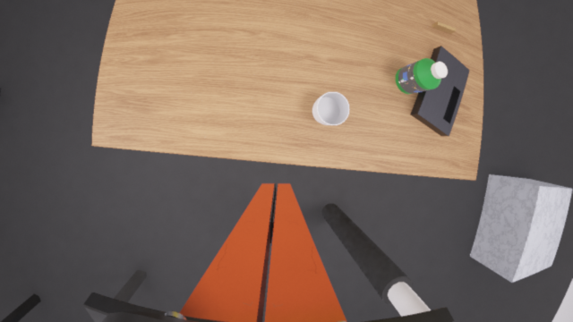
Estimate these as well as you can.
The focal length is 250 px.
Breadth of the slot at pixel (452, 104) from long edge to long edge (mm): 25
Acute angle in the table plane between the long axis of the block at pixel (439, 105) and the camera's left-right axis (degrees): 64
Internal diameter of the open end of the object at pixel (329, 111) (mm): 59
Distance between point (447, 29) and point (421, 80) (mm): 240
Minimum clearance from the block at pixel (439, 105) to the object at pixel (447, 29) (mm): 59
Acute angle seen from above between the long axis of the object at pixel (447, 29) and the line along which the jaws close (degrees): 2
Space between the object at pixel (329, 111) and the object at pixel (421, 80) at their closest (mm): 147
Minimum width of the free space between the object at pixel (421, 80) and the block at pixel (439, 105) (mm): 8
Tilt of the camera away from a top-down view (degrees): 8
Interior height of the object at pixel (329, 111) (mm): 51
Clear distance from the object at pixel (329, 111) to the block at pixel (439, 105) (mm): 170
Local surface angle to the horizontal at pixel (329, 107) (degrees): 0
